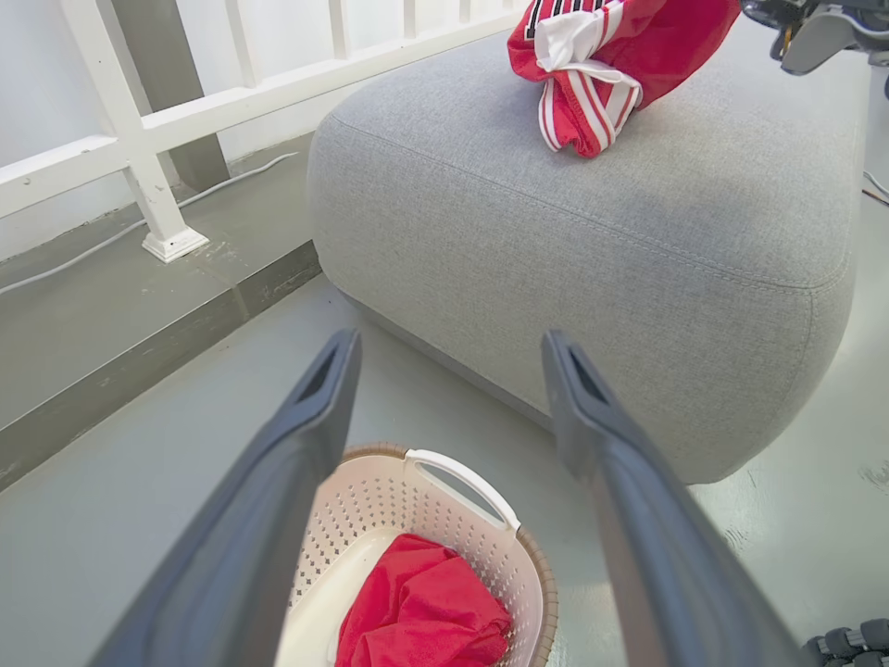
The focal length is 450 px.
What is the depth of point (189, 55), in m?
0.763
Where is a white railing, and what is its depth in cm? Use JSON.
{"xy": [56, 177], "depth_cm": 52.3}
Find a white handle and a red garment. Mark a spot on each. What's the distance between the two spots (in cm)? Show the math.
White handle: at (426, 457), depth: about 38.0 cm
Red garment: at (426, 619), depth: about 36.9 cm
Gap in the image plane: about 13.3 cm
Depth gap = 38.0 - 36.9 = 1.1 cm
Distance = sqrt(gap in the image plane^2 + depth gap^2) = sqrt(13.3^2 + 1.1^2) = 13.3 cm
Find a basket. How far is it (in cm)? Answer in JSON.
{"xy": [381, 498], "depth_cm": 44.3}
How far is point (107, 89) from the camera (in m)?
0.530
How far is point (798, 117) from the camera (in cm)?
45.7
